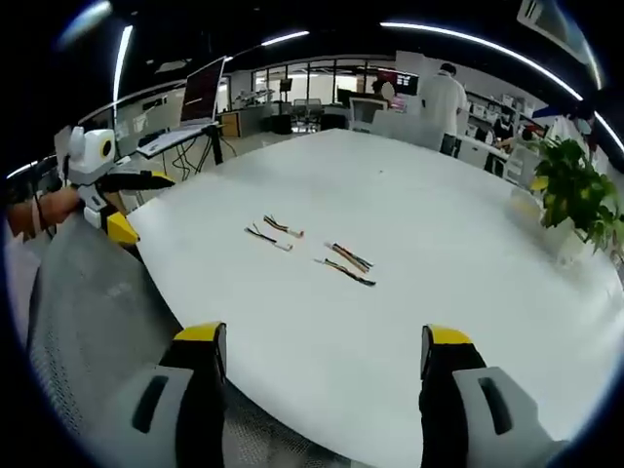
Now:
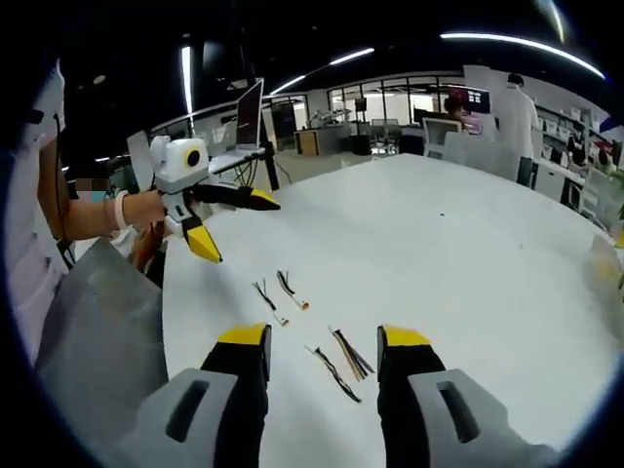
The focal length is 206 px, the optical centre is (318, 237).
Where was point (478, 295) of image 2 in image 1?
[422, 219]
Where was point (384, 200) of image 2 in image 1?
[330, 163]
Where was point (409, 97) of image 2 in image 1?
[334, 78]
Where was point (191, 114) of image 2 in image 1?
[116, 102]
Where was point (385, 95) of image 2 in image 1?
[310, 75]
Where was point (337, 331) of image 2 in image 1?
[335, 244]
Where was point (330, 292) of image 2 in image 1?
[315, 223]
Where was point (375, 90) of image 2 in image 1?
[301, 70]
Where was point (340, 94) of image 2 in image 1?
[265, 74]
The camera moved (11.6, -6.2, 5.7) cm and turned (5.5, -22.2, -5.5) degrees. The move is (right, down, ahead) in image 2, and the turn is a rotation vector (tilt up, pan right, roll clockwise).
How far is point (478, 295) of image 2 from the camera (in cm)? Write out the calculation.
Same point in image 1: (422, 219)
Lens distortion: too large to triangulate
Depth by eye ~ 22.1 cm
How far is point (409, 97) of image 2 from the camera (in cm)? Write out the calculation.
Same point in image 1: (334, 78)
Lens distortion: too large to triangulate
Depth by eye ~ 432.9 cm
